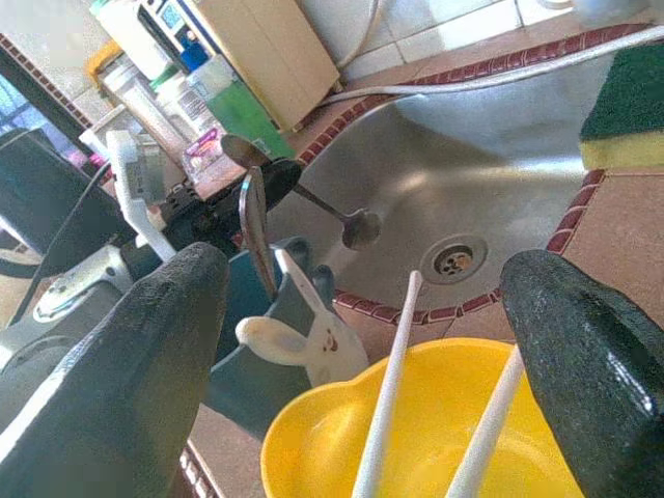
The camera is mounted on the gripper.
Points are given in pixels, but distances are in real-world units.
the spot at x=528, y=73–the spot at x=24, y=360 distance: 19 in
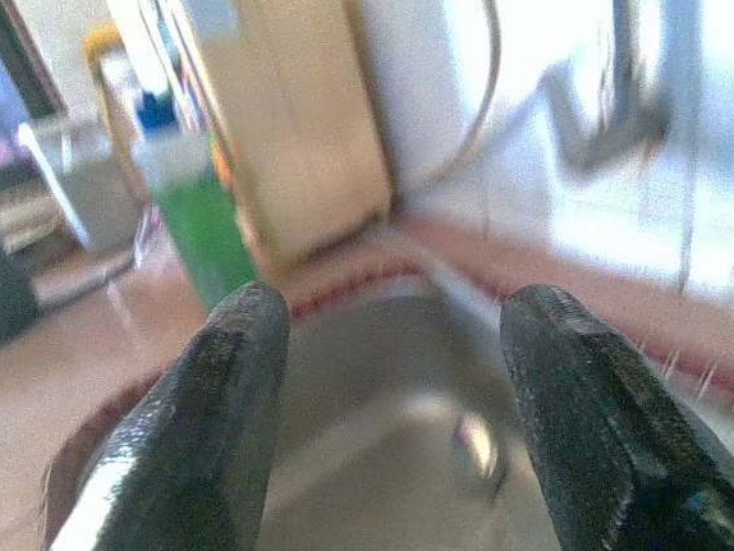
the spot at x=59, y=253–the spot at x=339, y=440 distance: 22 in
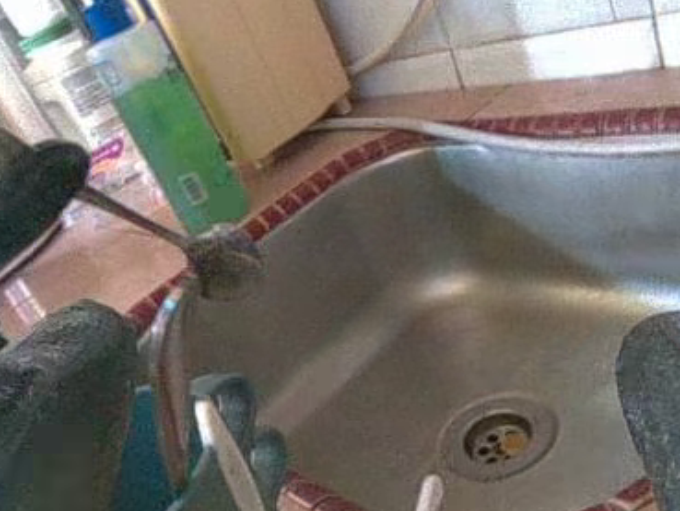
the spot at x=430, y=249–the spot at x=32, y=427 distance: 23 in
